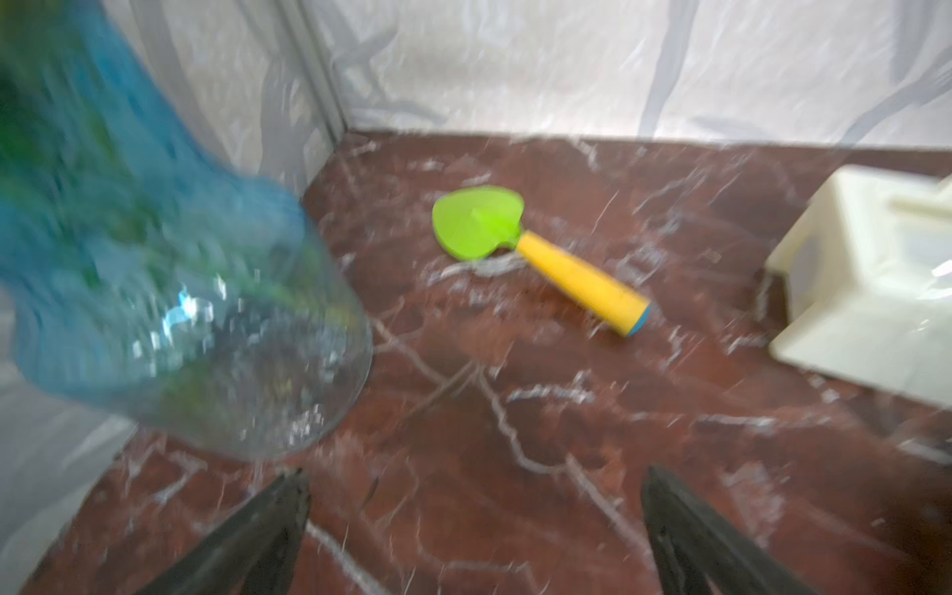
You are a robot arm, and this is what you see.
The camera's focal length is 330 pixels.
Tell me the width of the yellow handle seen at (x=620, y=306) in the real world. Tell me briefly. I'd estimate 2.6 cm.
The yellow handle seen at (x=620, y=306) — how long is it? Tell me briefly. It comes to about 10.2 cm.
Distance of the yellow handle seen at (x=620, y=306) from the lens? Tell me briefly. I'd estimate 22.3 cm.
